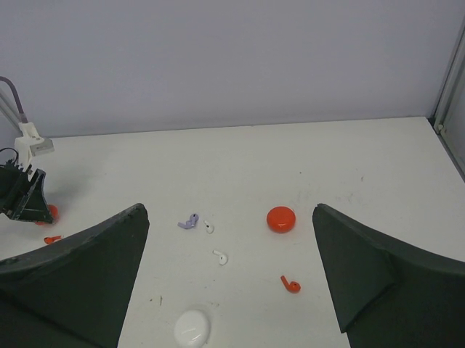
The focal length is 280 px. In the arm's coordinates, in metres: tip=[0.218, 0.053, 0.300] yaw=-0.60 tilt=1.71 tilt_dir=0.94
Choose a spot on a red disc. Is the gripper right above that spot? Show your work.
Red disc: at (281, 217)
Where the gripper would land: below the image
Offset right in the image: about 0.035 m
Offset up in the image: about 0.209 m
Image right, in the arm's axes = (cos(yaw), sin(yaw)) = (cos(-0.60), sin(-0.60)) = (0.825, -0.565)
Image up, in the arm's axes = (-sin(yaw), cos(yaw)) = (0.565, 0.825)
Move = offset right * image right + offset up * image up = 0.035 * (0.825, -0.565) + 0.209 * (0.565, 0.825) = (0.147, 0.153) m
Goal = tip + move = (0.218, 0.053) + (0.147, 0.153) = (0.365, 0.206) m
Length of the move = sqrt(0.147^2 + 0.153^2) = 0.212 m
Lined up (within 0.02 m)? 0.212 >= 0.02, so no
